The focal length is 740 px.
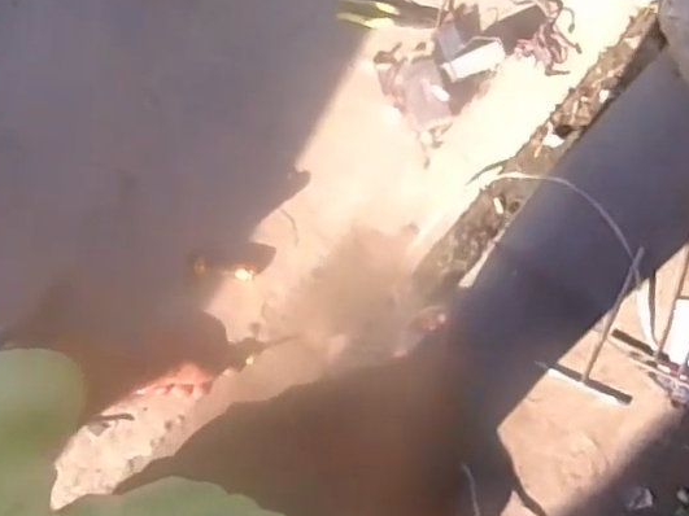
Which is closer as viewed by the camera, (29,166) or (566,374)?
(566,374)

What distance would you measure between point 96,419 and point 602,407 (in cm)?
97.9

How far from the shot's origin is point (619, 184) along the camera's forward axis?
1.45m

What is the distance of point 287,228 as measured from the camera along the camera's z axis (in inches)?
58.34

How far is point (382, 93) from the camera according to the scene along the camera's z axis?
4.767 ft

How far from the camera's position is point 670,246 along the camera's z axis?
145.3 cm

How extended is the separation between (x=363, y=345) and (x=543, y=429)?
1.215 ft

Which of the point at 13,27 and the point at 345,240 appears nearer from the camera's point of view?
the point at 345,240

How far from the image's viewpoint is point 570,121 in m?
1.44

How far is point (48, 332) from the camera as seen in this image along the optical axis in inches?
63.00

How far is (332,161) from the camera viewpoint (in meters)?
1.47

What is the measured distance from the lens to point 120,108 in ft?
5.25

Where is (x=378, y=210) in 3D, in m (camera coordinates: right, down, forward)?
(0.069, -0.094, 1.419)

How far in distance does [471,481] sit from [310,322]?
42.9cm

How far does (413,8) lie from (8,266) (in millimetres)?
990

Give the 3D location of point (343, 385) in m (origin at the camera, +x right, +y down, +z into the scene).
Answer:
(0.003, 0.240, 1.420)

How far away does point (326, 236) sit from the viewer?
4.780 ft

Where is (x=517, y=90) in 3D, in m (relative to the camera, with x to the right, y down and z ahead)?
(0.340, -0.330, 1.401)

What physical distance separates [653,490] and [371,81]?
3.099ft

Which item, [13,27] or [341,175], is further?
[13,27]

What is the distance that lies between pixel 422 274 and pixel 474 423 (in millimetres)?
301
